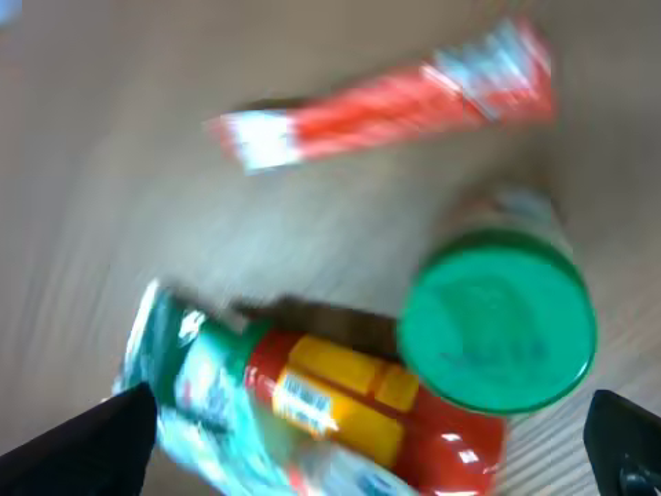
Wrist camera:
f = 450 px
Could you estimate how far the spot at x=464, y=106 is from the camera, in metres?
I'd say 0.192 metres.
Along the viewing direction, how far away is the jar lid @ x=497, y=321, in metres?
Roughly 0.126 metres from the viewpoint.
So how far away from us is the sachet @ x=389, y=95 in this picture, in metres?
About 0.200 metres.
What depth would a depth sensor at the camera report for the spot at x=490, y=291, in metres?
Approximately 0.124 metres.
How far from the camera would you say the spot at x=135, y=204 is, in metres?
Approximately 0.288 metres.
Need depth of the spot at x=401, y=88 from the camera. Report lengths in metres.
0.197 metres or so.
Need the closer of the spot at x=92, y=310 and the spot at x=114, y=108 to the camera.
That's the spot at x=114, y=108.
What distance separates the spot at x=382, y=376 from the camera, in metres?
I'd say 0.233 metres.
